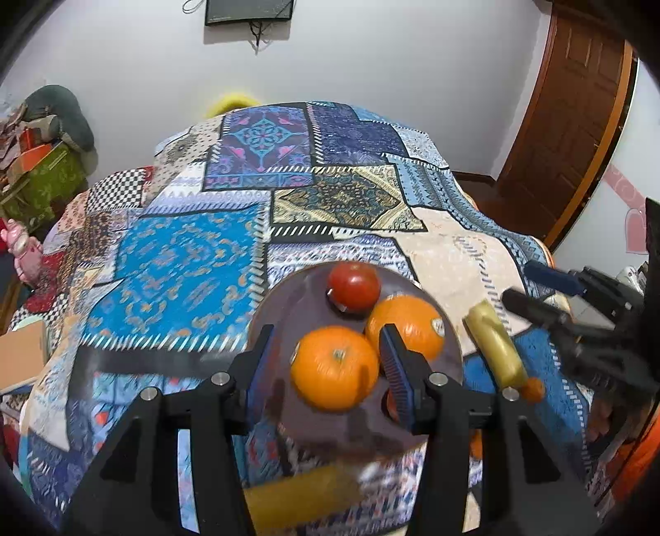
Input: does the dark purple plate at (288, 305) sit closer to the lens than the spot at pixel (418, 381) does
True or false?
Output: false
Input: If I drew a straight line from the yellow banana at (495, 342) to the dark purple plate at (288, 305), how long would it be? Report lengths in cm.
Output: 21.3 centimeters
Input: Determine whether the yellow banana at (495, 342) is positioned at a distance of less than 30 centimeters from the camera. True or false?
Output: true
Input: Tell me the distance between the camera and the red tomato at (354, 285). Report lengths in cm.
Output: 22.0 centimeters
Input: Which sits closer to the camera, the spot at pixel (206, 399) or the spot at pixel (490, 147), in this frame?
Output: the spot at pixel (206, 399)
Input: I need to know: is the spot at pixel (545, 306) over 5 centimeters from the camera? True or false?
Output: true
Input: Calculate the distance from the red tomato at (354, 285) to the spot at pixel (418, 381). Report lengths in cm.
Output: 14.6 centimeters
